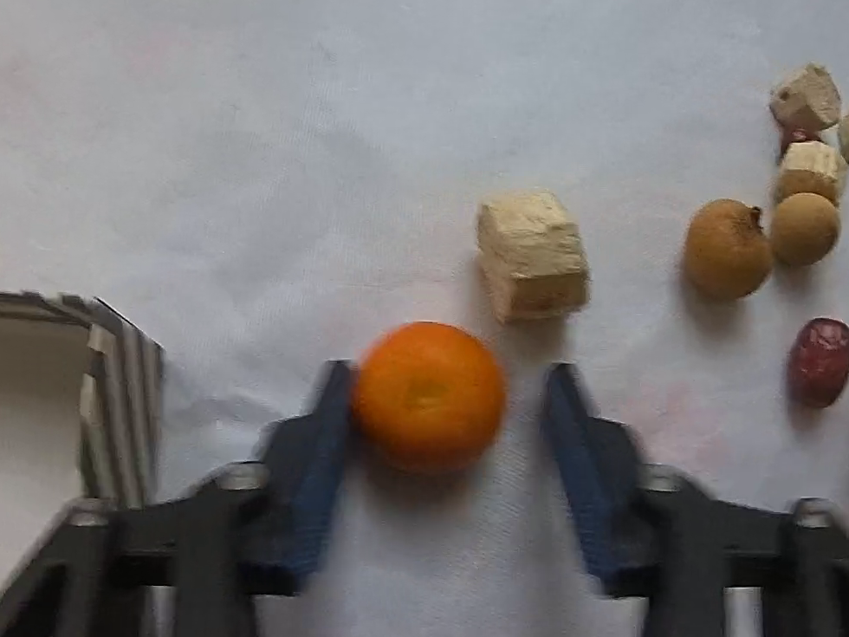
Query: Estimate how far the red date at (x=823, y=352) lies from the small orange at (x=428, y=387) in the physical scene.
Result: Close to 12 centimeters.
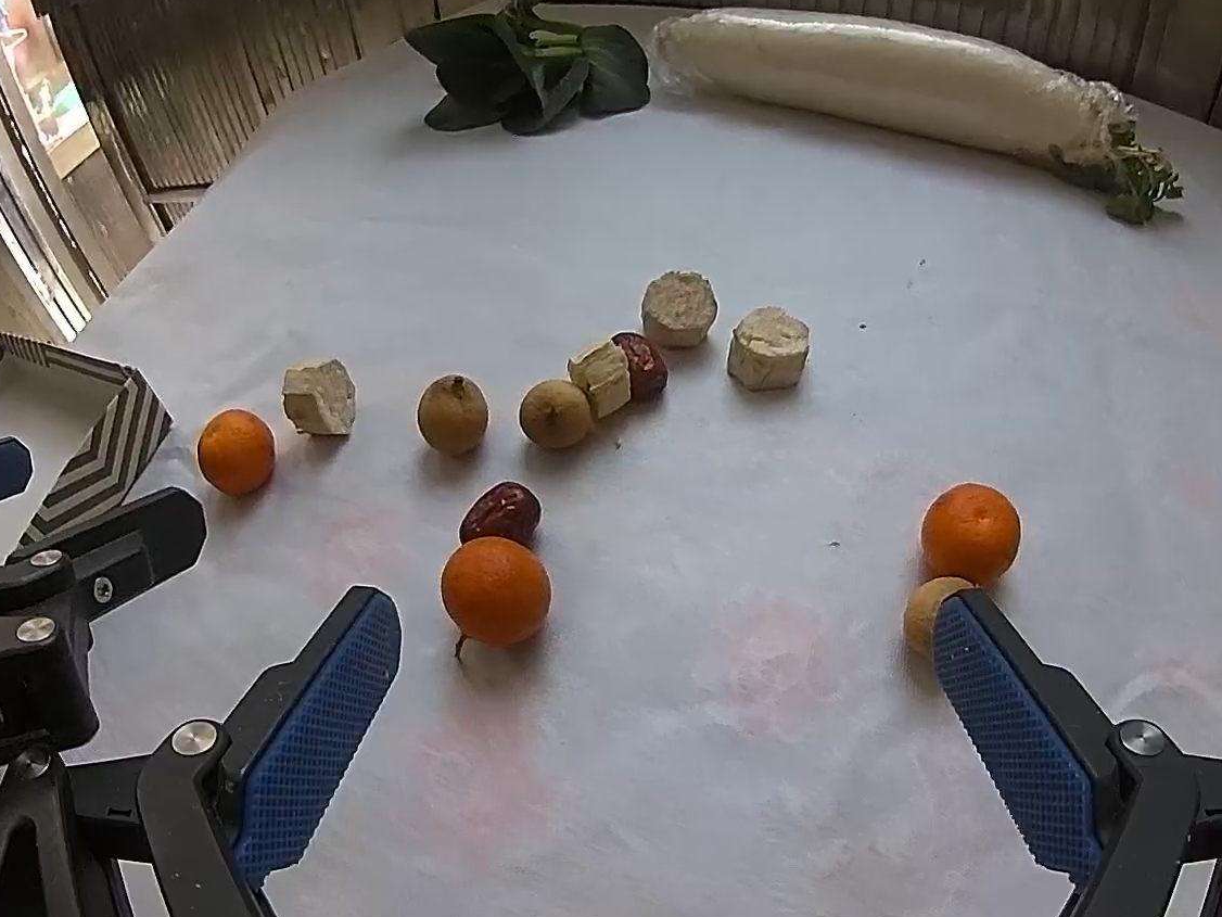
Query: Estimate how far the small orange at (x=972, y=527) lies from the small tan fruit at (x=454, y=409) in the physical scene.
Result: Close to 17 centimeters.
